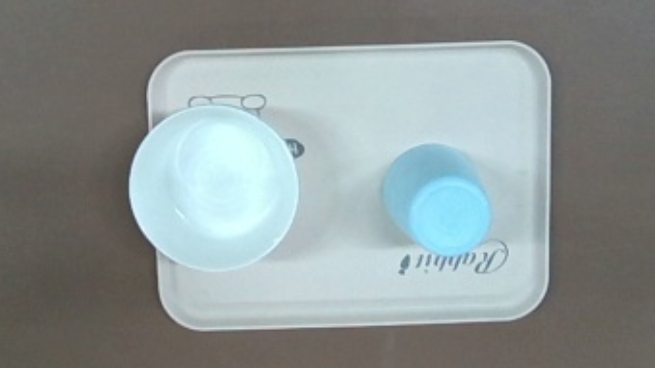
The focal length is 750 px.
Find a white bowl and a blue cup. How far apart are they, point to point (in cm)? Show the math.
White bowl: pixel (214, 187), depth ≈ 56.7 cm
Blue cup: pixel (440, 197), depth ≈ 49.9 cm
Offset across the image ≈ 15.8 cm
Depth offset = 56.7 - 49.9 = 6.8 cm
Straight-line distance = sqrt(offset across the image^2 + depth offset^2) = sqrt(15.8^2 + 6.8^2) = 17.2 cm
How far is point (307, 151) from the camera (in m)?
0.581
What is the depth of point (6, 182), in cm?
58.4
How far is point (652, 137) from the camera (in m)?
0.579
